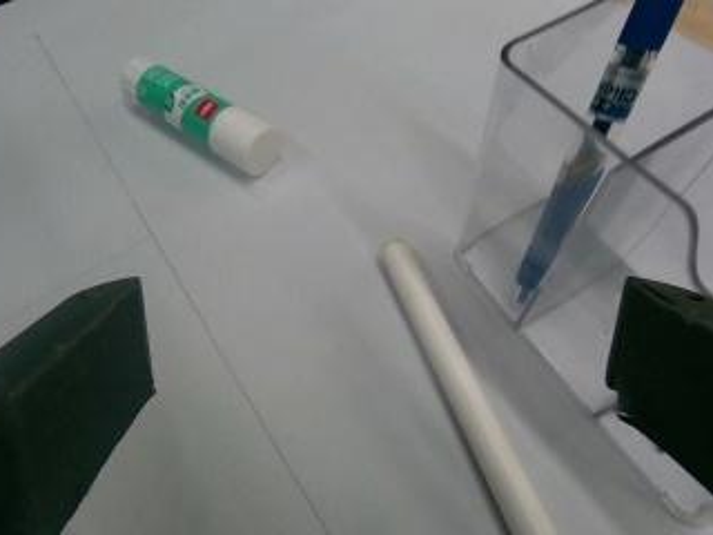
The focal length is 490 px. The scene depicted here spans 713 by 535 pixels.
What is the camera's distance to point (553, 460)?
0.566 ft

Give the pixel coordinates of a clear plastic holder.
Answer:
[631,210]

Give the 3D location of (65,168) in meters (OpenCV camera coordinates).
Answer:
(-0.155, -0.053, 0.249)

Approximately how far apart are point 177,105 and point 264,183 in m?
0.059

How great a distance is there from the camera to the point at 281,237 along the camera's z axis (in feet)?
0.731

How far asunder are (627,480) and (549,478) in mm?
26

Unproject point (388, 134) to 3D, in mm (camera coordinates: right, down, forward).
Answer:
(16, -68, 251)

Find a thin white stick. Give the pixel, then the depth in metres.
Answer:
(460, 377), 0.179 metres

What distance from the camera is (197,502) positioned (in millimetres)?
169

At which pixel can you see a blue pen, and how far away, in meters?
(575, 168), 0.121 meters

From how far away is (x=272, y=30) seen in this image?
11.73 inches

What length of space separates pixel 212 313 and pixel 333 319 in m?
0.052

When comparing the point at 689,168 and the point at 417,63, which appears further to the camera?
the point at 417,63

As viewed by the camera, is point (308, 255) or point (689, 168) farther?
point (308, 255)

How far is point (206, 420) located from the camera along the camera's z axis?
0.601 ft

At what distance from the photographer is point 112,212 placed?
233 millimetres

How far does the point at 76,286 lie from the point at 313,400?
4.80 inches

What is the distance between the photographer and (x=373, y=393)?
0.611 feet

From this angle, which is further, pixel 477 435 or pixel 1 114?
pixel 1 114

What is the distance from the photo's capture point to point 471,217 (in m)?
0.185
